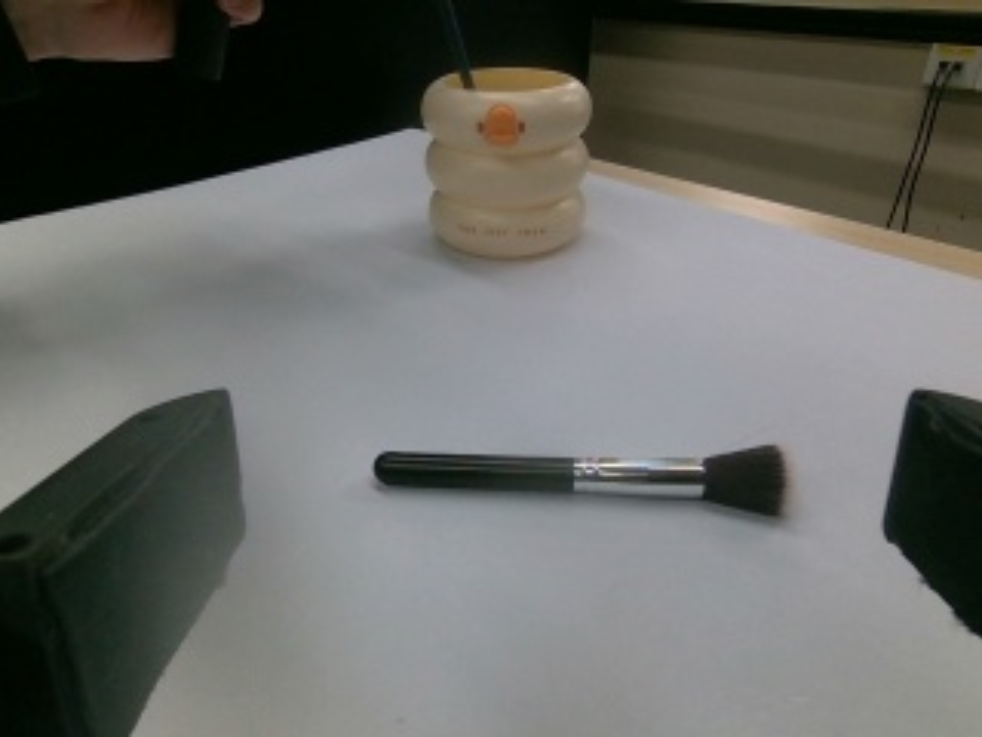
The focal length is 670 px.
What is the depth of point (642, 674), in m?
0.184
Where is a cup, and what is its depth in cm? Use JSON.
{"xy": [504, 127], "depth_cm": 36.5}
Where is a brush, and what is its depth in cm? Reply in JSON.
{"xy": [734, 480], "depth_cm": 23.2}
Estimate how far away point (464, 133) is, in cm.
37.7
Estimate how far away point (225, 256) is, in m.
0.434
